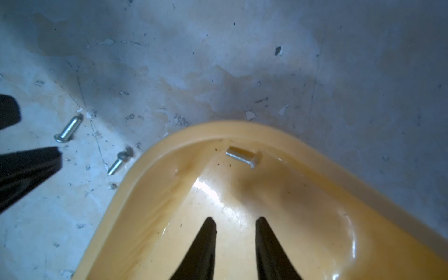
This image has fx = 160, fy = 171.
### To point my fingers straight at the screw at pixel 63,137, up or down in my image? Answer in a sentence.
Move up in the image.

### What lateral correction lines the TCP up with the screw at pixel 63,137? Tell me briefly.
Looks like 0.137 metres left.

